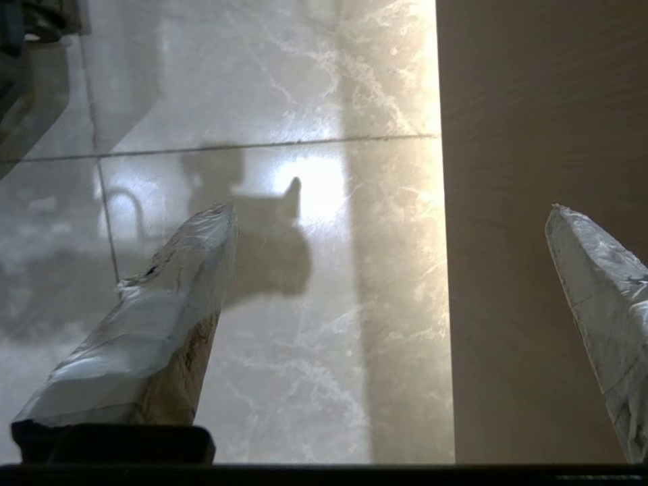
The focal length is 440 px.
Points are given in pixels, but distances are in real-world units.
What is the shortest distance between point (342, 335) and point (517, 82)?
18.34 inches

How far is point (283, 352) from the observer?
0.67 metres

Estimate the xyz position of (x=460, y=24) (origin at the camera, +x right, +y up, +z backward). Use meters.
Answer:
(0.116, 0.187, -0.367)

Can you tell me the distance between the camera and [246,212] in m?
0.61

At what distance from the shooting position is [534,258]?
30.2cm

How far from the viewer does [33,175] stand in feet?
1.96

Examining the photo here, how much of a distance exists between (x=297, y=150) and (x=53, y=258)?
1.164ft

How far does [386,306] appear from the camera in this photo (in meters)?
0.67

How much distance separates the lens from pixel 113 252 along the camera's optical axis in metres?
0.62

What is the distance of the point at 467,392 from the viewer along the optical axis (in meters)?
0.44

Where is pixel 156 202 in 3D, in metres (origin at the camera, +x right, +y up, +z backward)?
(-0.219, 0.054, -0.597)

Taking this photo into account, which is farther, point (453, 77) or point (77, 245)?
point (77, 245)

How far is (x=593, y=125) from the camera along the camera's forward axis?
22.7 cm

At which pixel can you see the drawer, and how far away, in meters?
(532, 270), 0.306 meters

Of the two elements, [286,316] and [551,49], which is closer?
[551,49]

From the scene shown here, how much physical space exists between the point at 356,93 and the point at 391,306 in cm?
31.7

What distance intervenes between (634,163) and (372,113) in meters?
0.44
